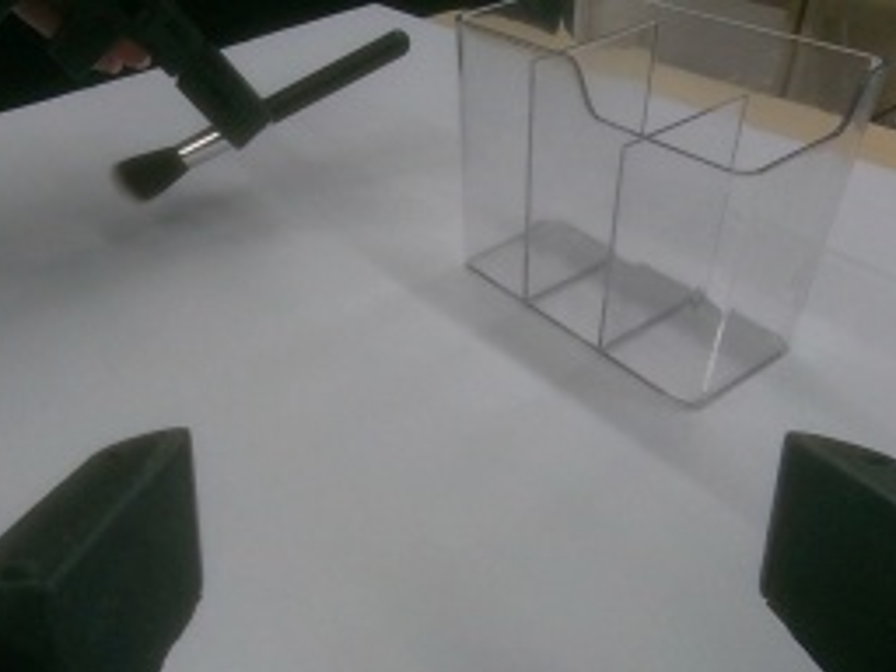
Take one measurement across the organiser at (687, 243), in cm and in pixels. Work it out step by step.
True size ≈ 13.3 cm
Edges: (463, 146), (825, 241)
Apparent size = √((825 - 463)² + (241 - 146)²) = 374 px
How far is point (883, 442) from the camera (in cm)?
24.6
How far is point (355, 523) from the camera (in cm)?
23.7
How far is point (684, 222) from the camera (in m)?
0.223
